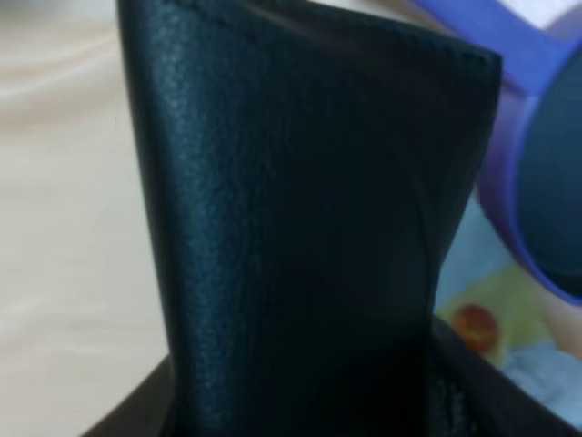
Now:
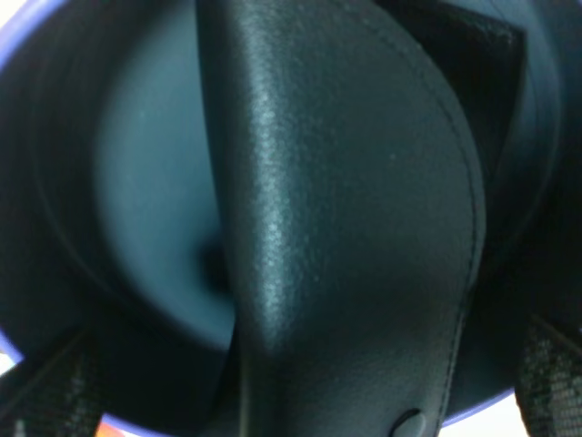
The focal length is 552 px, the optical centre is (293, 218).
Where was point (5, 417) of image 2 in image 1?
out of view
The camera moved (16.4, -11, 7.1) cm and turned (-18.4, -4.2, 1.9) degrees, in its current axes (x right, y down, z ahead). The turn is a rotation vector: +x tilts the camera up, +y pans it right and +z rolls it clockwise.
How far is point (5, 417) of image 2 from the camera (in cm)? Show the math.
Match in image 1: out of view, so can't triangulate
Depth ≈ 8.0 cm
